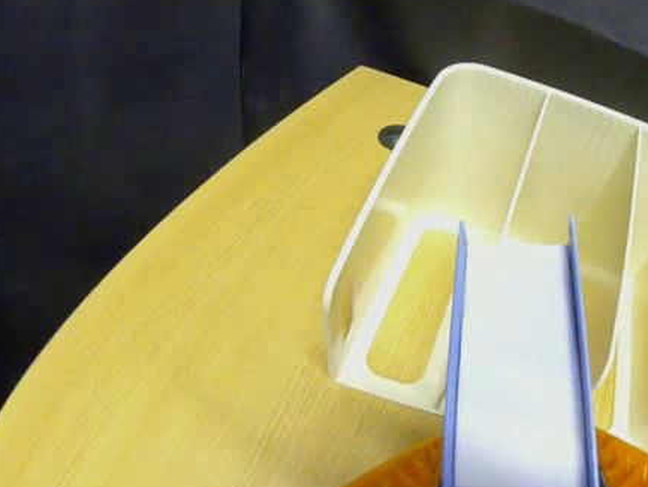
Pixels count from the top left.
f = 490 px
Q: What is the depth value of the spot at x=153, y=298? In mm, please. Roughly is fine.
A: roughly 414 millimetres
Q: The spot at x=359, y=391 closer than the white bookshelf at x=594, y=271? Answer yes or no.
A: yes
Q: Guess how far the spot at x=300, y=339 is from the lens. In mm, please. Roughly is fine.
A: roughly 384 millimetres
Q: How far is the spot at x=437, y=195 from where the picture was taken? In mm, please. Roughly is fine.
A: roughly 445 millimetres
